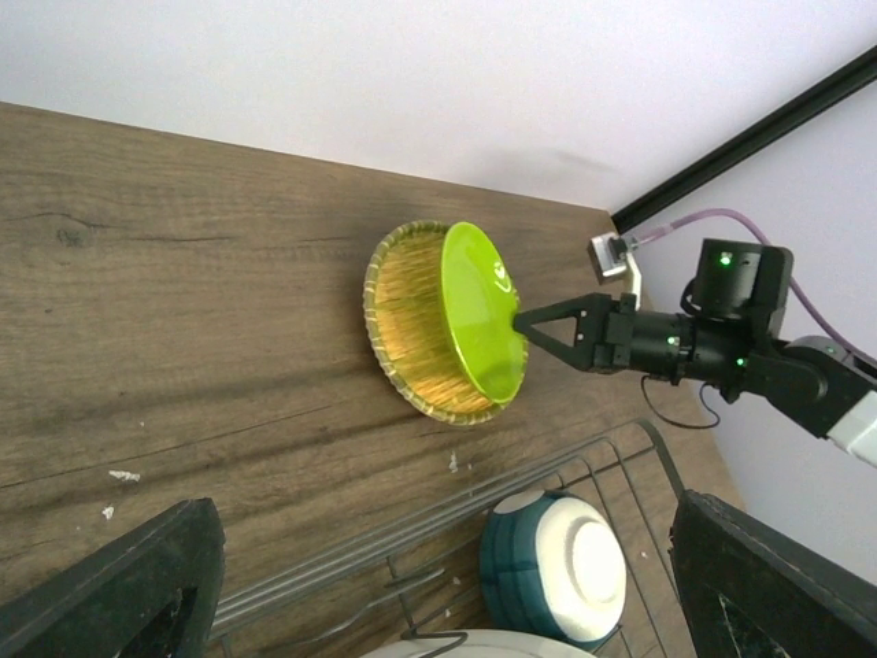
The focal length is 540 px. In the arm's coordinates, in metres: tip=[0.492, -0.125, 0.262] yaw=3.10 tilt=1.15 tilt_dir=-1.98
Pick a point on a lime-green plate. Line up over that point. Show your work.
Lime-green plate: at (480, 295)
Going straight down, the gripper lands at: (123, 629)
Gap right in the image ~ 0.204 m
Gap up in the image ~ 0.273 m
Image right, in the arm's axes = (cos(yaw), sin(yaw)) = (cos(3.10), sin(3.10)) = (-0.999, 0.042)
Image up, in the arm's axes = (-sin(yaw), cos(yaw)) = (-0.042, -0.999)
Move = gap right * image right + gap up * image up = 0.204 * (-0.999, 0.042) + 0.273 * (-0.042, -0.999) = (-0.215, -0.264) m
New position = tip + move = (0.492, -0.125) + (-0.215, -0.264) = (0.277, -0.389) m
Length of the move = sqrt((-0.215)**2 + (-0.264)**2) = 0.340 m
Lined up to begin with (within 0.02 m)? 0.340 >= 0.02, so no
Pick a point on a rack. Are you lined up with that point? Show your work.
Rack: at (400, 540)
Going straight down, the gripper lands at: (123, 629)
Gap right in the image ~ 0.156 m
Gap up in the image ~ 0.063 m
Image right, in the arm's axes = (cos(yaw), sin(yaw)) = (cos(3.10), sin(3.10)) = (-0.999, 0.042)
Image up, in the arm's axes = (-sin(yaw), cos(yaw)) = (-0.042, -0.999)
Move = gap right * image right + gap up * image up = 0.156 * (-0.999, 0.042) + 0.063 * (-0.042, -0.999) = (-0.158, -0.056) m
New position = tip + move = (0.492, -0.125) + (-0.158, -0.056) = (0.334, -0.181) m
Length of the move = sqrt((-0.158)**2 + (-0.056)**2) = 0.168 m
Lined up (within 0.02 m)? 0.168 >= 0.02, so no
